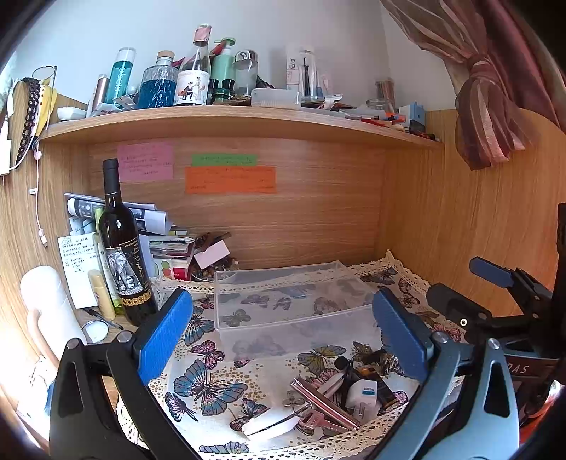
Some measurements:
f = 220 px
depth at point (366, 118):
0.306 meters
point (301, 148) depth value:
0.491 meters
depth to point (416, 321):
0.071 meters
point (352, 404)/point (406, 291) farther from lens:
Point (406, 291)
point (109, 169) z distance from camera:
0.240 meters
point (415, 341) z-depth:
0.061 meters
